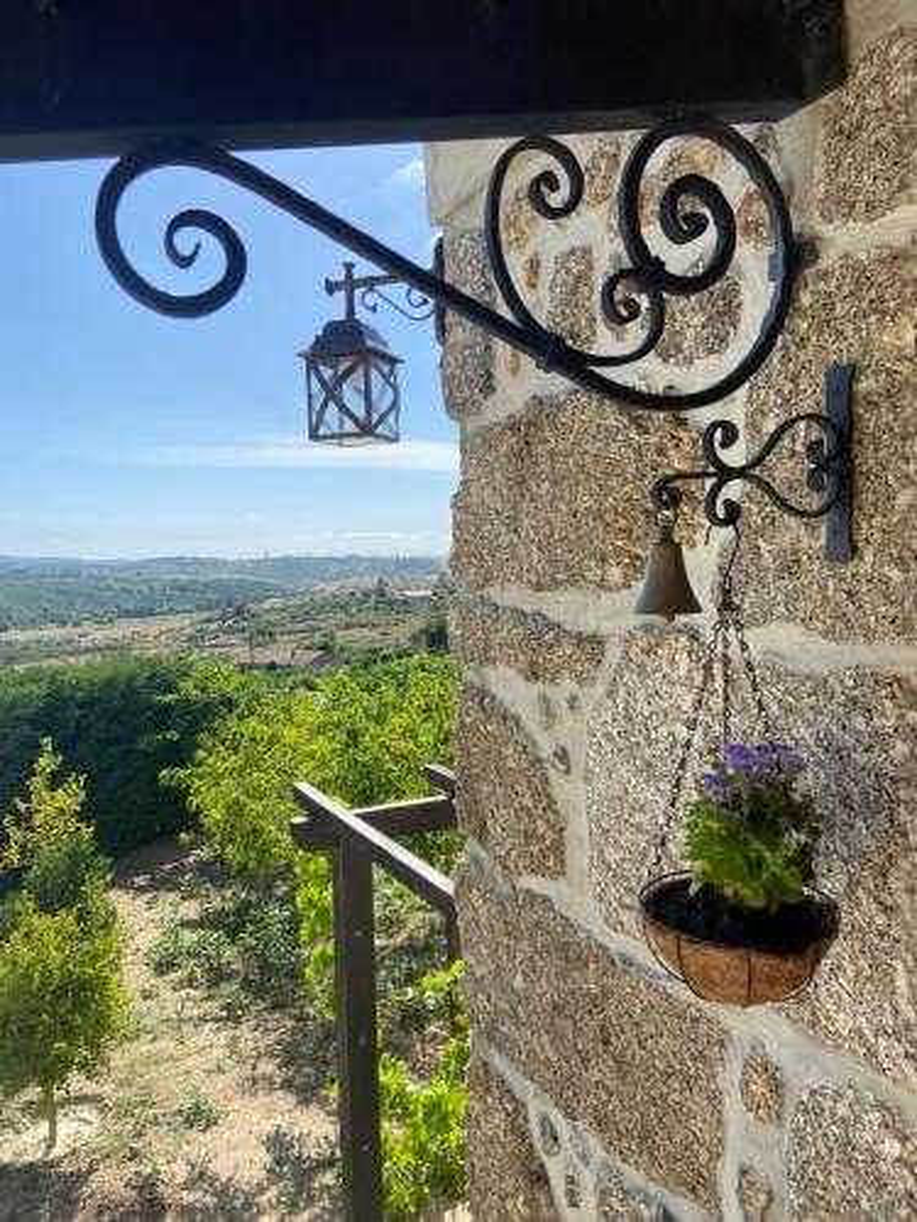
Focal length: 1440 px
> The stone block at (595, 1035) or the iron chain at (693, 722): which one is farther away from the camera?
The stone block.
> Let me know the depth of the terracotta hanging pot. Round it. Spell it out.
One hundred seventy-one centimetres.
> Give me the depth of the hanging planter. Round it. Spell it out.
One hundred seventy-one centimetres.
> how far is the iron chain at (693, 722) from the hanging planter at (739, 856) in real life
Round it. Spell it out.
Twenty-five centimetres.
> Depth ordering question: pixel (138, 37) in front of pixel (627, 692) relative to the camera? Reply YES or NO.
YES.
